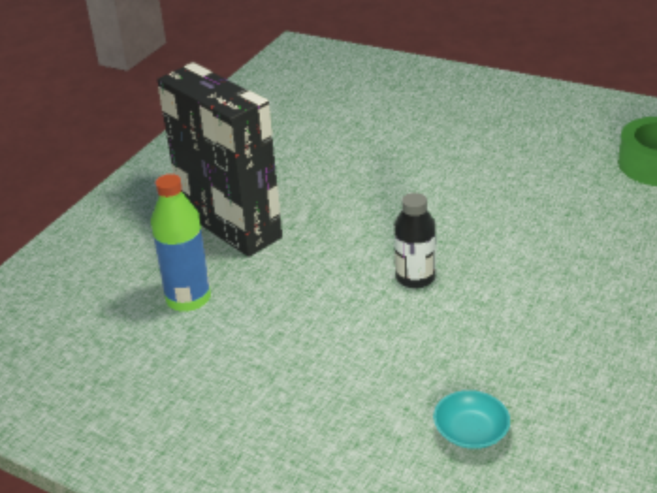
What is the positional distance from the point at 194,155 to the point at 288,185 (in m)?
0.20

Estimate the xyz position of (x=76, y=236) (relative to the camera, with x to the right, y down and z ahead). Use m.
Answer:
(-0.358, -0.014, 1.435)

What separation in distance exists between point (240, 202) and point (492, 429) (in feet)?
1.43

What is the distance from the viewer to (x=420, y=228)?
4.119 ft

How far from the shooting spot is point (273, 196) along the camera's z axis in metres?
1.36

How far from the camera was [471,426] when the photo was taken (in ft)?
3.67

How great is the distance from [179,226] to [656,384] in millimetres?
566

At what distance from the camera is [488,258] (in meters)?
1.35

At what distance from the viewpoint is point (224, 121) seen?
1.25 metres

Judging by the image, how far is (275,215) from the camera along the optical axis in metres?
1.38

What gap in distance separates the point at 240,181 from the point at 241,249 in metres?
0.12

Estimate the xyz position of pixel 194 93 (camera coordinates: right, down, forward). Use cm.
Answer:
(-17.1, -19.7, 129.8)

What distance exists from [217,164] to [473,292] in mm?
363

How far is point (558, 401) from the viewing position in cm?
114.5

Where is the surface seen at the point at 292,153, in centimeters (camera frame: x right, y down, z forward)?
(-5.5, -14.4, 157.6)

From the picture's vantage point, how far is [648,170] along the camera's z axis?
1.44m

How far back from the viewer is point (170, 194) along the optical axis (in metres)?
1.20

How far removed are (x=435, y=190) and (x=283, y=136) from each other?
0.28m
